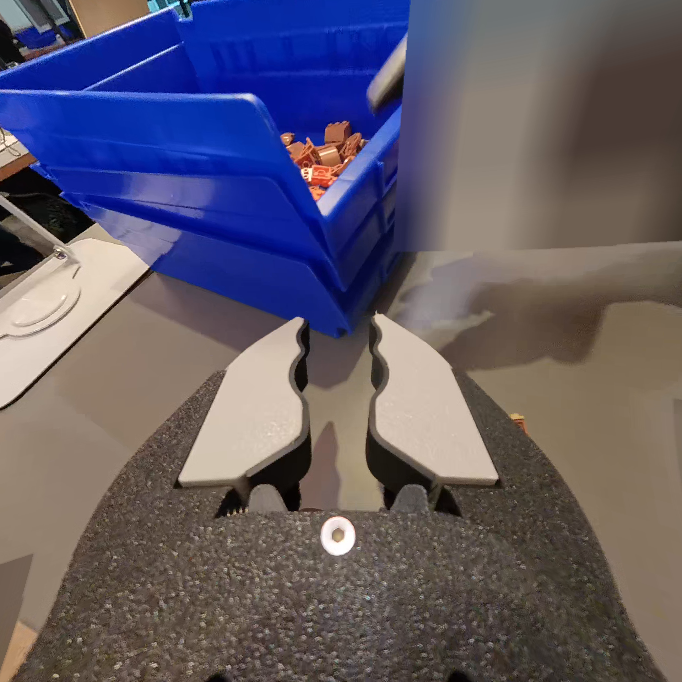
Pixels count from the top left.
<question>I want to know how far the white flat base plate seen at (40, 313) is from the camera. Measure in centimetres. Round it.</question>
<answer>32 cm.</answer>
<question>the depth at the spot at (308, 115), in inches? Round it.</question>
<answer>12 in.</answer>
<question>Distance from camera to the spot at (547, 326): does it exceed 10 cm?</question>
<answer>Yes.</answer>
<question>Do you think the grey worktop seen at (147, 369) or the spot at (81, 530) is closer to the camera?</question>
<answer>The spot at (81, 530).</answer>
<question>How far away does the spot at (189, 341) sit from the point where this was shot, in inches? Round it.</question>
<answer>11 in.</answer>
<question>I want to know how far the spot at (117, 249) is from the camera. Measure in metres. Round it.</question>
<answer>0.38 m.</answer>
